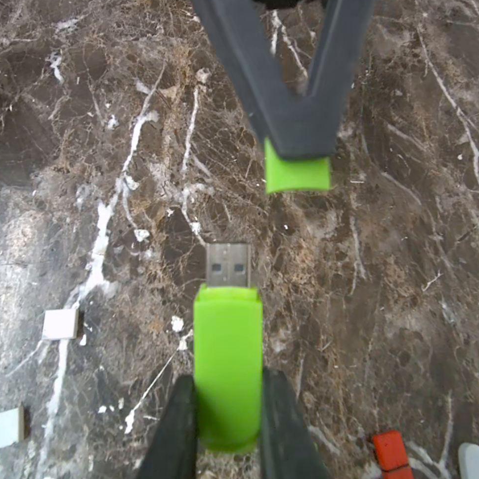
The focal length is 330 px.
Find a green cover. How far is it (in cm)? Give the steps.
Position in the image: (227, 309)
Endpoints: (227, 287), (229, 451)
Span in pixels = √((229 − 227)² + (451 − 287)²) = 164 px
Real span ≈ 4.3 cm
Distance from the camera = focal length × real span / span in pixels = 330 × 4.3 / 164 = 8.7 cm
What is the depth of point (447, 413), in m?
0.228
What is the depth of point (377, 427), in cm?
21.7
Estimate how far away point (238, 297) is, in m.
0.089
